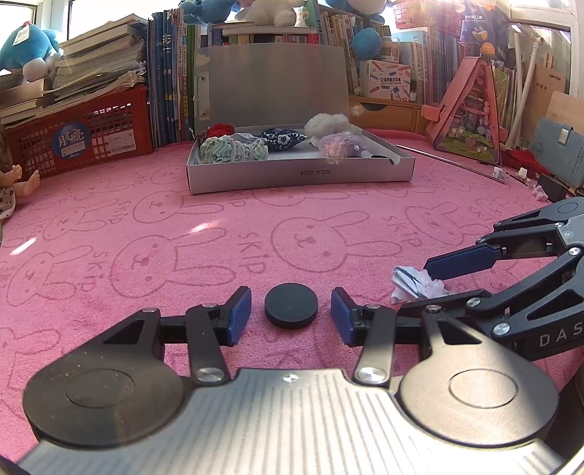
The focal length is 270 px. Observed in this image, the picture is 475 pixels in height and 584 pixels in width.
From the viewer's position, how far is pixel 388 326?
0.087m

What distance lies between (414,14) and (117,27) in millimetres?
710

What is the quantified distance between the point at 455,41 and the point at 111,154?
93.2 centimetres

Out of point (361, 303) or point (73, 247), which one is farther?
point (73, 247)

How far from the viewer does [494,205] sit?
12.09 inches

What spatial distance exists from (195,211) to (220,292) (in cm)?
12.2

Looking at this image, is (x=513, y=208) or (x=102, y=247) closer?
(x=102, y=247)

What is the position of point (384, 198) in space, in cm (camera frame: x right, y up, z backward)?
(10.7, 3.5, -30.0)

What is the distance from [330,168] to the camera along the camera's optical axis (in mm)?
318

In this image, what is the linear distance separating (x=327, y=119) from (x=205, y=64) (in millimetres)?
267

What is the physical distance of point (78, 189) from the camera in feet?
1.100

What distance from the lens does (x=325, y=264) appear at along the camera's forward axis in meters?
0.203

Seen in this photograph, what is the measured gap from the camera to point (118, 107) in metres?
0.410

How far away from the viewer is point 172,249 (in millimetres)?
214

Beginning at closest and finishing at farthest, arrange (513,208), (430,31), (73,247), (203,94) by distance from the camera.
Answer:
(73,247), (513,208), (203,94), (430,31)

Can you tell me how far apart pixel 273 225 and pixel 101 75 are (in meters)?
0.433

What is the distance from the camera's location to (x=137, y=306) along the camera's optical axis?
0.520ft

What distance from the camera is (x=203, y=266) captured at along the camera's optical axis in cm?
19.7

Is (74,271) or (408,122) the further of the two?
(408,122)

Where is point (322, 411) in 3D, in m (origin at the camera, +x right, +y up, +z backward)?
(0.006, -0.038, -0.048)

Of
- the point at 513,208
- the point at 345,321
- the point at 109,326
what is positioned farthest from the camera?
the point at 513,208

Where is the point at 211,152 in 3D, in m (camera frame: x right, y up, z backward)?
(-0.102, 0.099, -0.328)

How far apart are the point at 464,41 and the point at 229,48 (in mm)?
681
